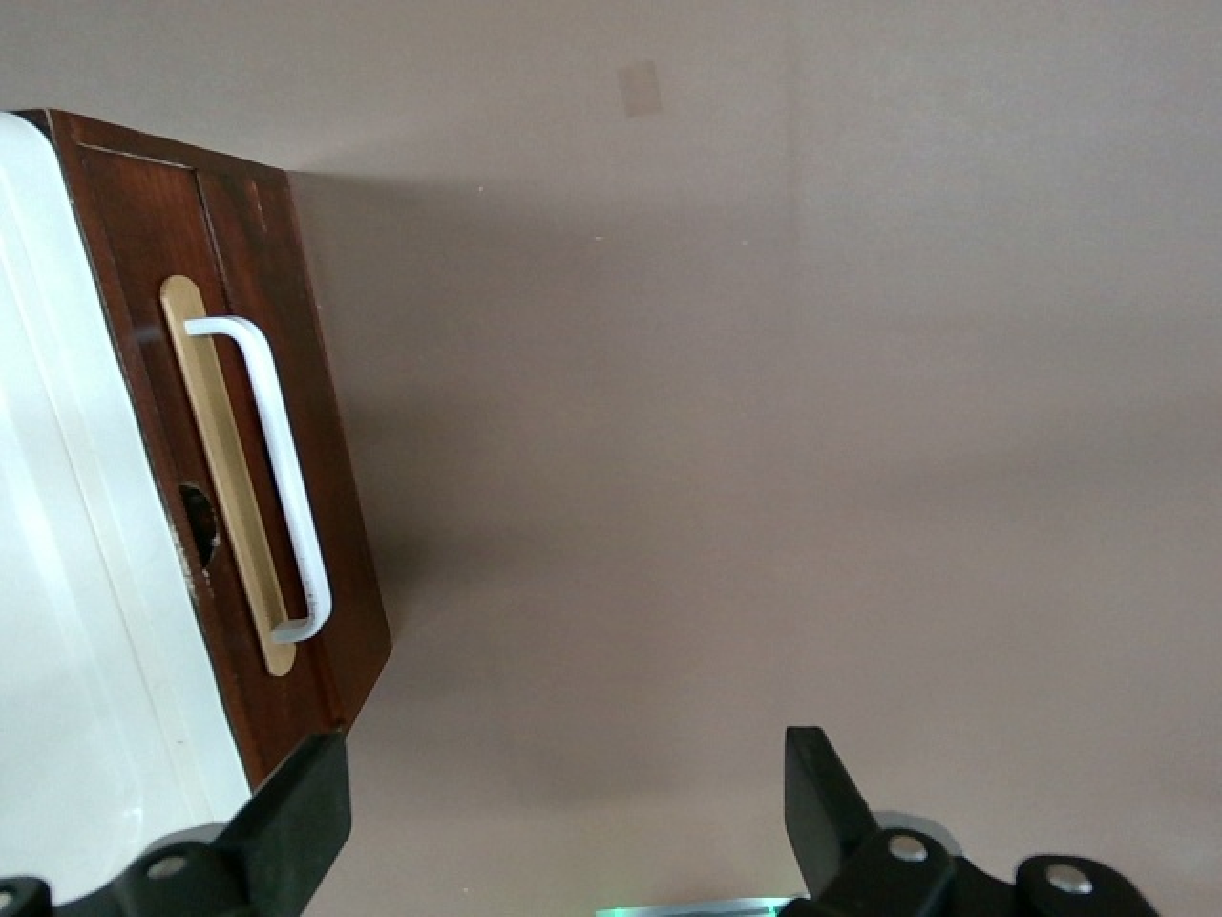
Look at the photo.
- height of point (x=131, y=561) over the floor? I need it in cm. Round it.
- roughly 23 cm
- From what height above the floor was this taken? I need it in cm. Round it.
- roughly 50 cm
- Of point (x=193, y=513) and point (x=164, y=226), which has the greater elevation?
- point (x=193, y=513)
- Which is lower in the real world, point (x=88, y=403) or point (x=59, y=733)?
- point (x=88, y=403)
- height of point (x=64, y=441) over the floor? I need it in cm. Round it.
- roughly 24 cm
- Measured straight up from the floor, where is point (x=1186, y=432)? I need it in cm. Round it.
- roughly 0 cm
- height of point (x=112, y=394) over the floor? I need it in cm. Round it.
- roughly 21 cm
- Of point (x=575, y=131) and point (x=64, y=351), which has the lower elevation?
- point (x=575, y=131)
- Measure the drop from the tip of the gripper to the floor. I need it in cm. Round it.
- roughly 36 cm
